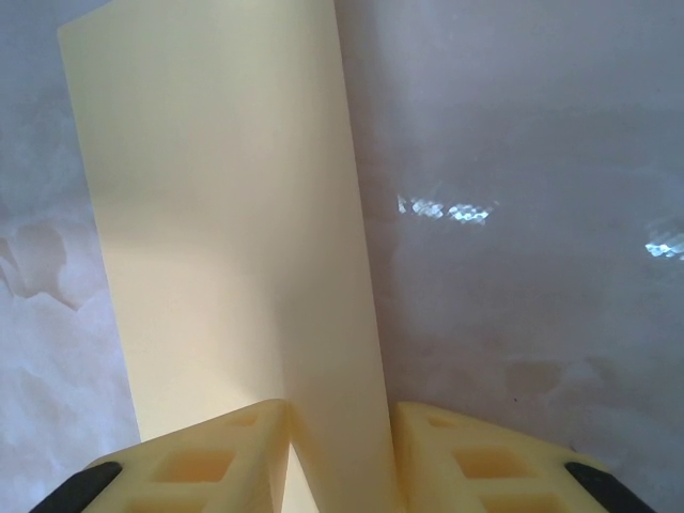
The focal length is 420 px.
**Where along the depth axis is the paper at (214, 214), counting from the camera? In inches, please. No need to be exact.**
~4 inches

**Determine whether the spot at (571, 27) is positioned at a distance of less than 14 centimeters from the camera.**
yes

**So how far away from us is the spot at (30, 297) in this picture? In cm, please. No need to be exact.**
~14 centimeters

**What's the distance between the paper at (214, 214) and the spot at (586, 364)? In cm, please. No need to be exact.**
~8 centimeters

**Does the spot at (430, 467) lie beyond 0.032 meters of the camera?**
yes

